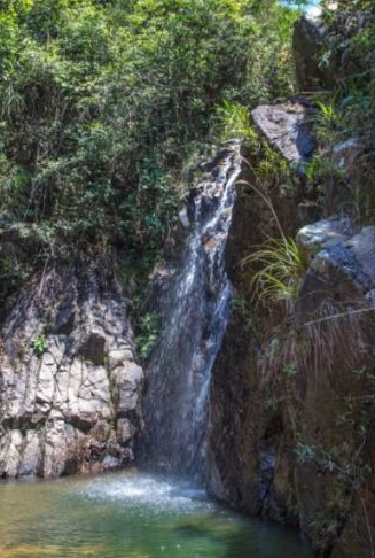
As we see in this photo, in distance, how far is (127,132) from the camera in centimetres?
1411

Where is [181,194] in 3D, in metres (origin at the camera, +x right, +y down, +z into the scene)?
(-0.11, -1.56, 13.36)

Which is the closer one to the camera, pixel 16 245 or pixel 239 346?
pixel 239 346

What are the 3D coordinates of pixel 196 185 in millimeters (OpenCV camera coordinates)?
(162, -1675, 12959)

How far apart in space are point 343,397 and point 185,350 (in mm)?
6152

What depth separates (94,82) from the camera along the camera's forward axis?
14.3 meters

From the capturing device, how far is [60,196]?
45.4 feet

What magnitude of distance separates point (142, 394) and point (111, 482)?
5.97 ft

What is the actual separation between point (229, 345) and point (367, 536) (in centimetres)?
378

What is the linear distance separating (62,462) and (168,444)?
176 cm

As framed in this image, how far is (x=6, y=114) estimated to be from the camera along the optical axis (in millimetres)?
14151

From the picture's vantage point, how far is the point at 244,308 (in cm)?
811

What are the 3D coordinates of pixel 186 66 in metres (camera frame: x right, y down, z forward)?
(-0.02, -4.15, 14.09)

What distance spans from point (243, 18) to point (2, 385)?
835cm

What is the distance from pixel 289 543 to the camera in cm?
706

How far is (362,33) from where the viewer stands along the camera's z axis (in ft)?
20.9

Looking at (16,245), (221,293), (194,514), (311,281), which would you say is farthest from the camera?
(16,245)

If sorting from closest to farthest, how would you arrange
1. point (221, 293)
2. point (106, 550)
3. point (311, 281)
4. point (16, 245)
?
point (311, 281)
point (106, 550)
point (221, 293)
point (16, 245)

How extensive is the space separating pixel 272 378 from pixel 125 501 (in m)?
2.86

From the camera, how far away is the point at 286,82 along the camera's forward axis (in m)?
13.8

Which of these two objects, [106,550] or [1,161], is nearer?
[106,550]

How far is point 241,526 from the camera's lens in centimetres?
767

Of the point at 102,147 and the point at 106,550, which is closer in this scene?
the point at 106,550
